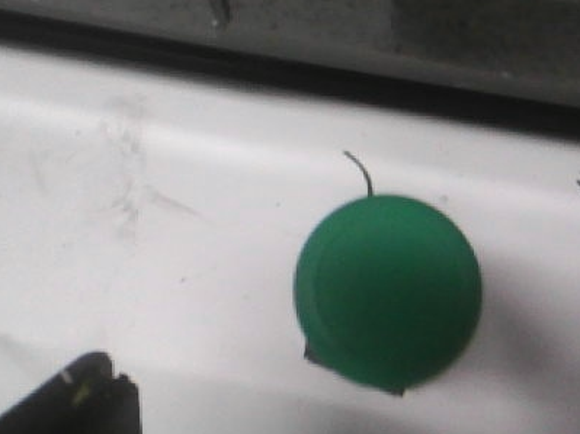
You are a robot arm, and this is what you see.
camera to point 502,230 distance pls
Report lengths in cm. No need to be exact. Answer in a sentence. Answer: The depth is 22 cm.
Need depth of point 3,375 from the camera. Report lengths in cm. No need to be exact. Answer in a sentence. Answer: It's 21 cm away.
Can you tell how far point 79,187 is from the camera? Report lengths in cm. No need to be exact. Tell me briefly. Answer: Approximately 23 cm.
